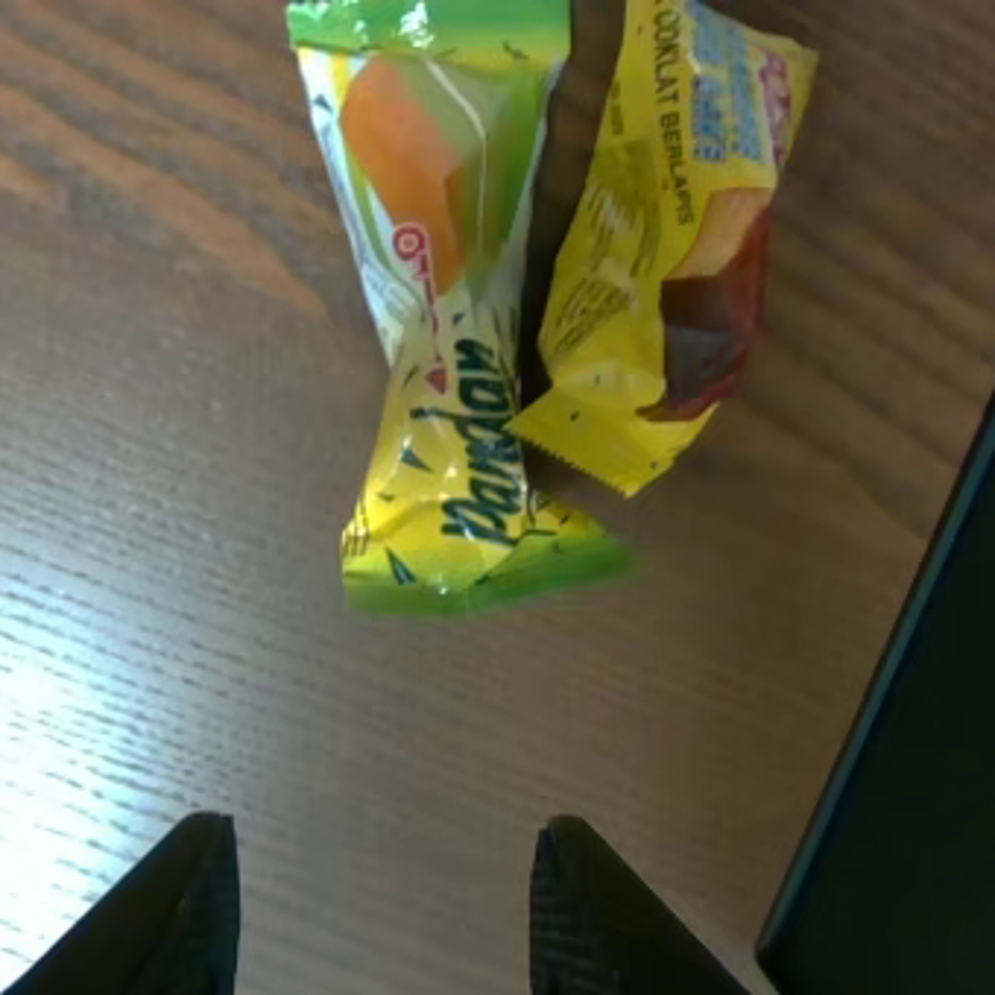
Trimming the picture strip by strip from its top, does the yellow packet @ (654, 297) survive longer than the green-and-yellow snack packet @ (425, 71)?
yes
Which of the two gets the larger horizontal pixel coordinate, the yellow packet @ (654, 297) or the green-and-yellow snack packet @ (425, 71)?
the yellow packet
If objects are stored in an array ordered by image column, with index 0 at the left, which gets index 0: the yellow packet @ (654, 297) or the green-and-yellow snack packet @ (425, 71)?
the green-and-yellow snack packet
